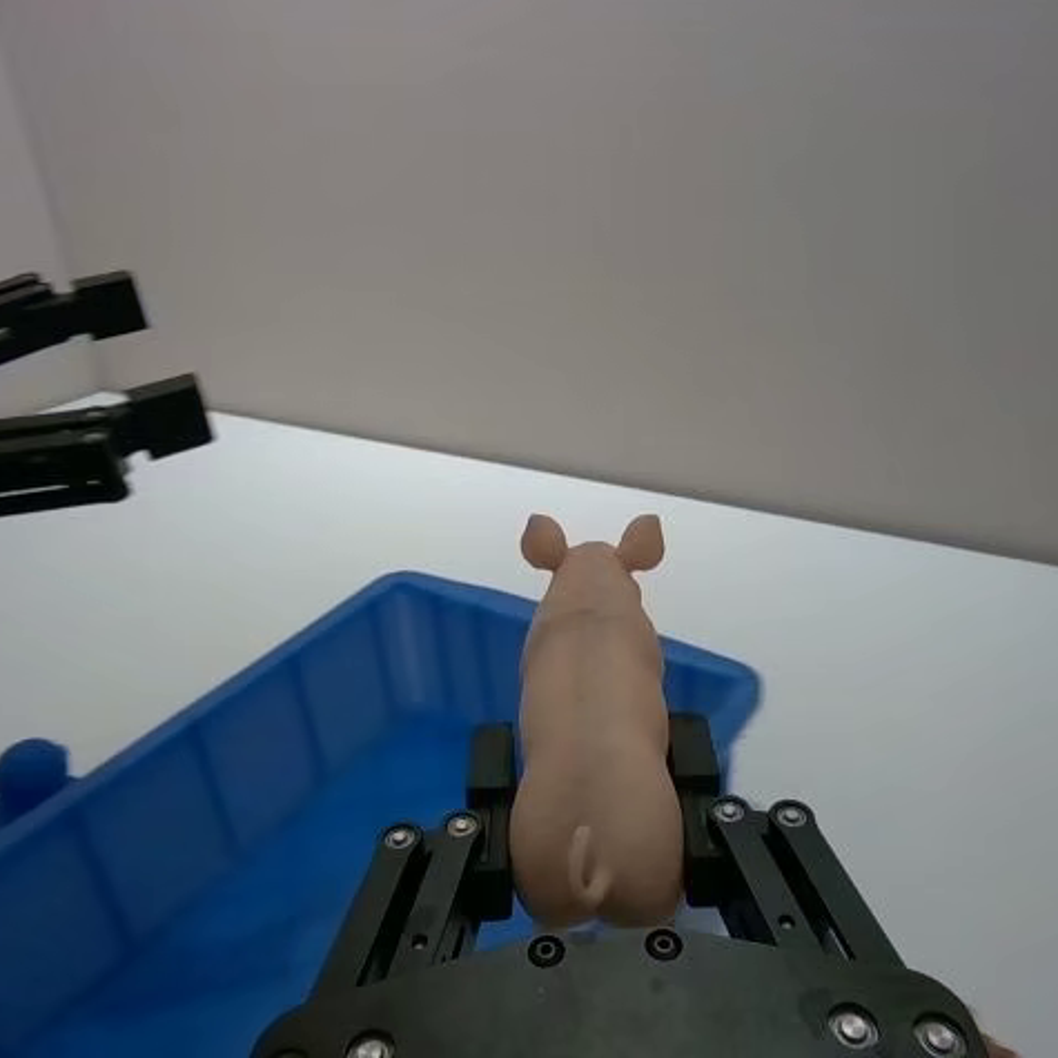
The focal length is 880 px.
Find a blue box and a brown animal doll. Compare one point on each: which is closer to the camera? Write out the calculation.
Blue box: pixel (145, 918), depth ≈ 30.7 cm
Brown animal doll: pixel (595, 825), depth ≈ 13.6 cm
Comparison: 13.6 < 30.7
Answer: brown animal doll
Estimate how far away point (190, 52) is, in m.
0.672
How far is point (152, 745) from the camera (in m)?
0.304
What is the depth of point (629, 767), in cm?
14.2
